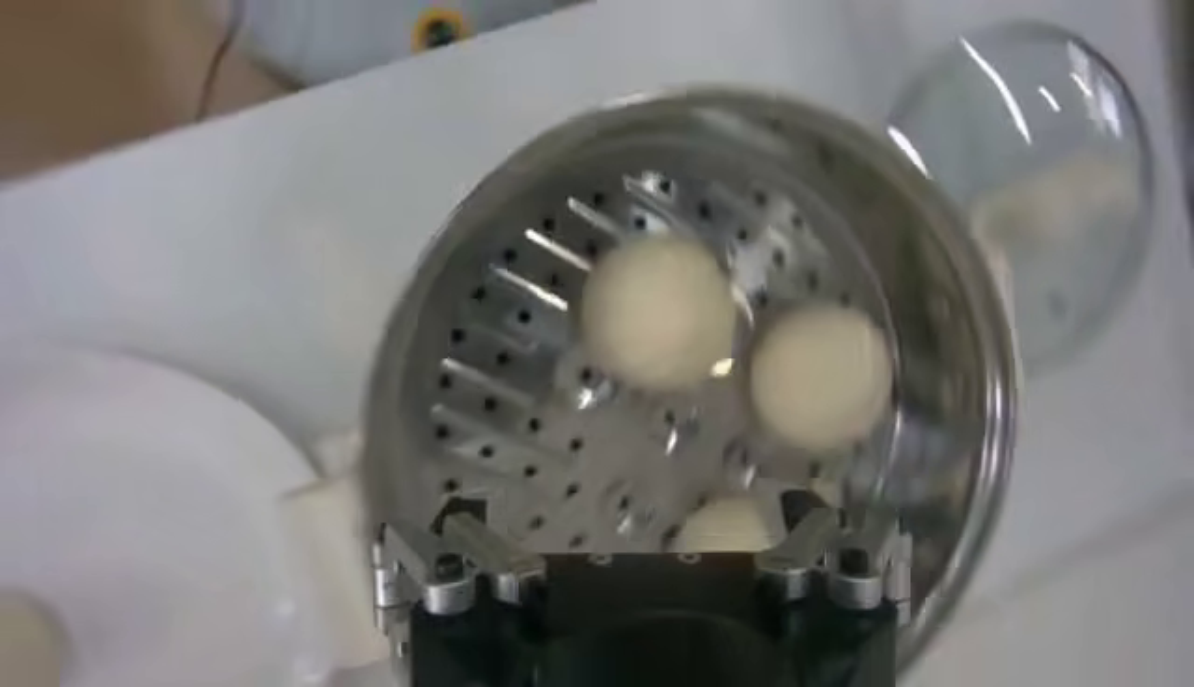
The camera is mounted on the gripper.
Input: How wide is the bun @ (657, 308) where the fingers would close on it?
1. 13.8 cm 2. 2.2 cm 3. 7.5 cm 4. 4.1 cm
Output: 3. 7.5 cm
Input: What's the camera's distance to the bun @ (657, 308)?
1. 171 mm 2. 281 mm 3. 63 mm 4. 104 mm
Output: 2. 281 mm
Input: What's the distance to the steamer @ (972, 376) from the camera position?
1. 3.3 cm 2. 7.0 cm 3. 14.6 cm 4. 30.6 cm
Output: 4. 30.6 cm
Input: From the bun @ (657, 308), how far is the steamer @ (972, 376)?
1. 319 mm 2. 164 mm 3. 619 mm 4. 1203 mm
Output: 2. 164 mm
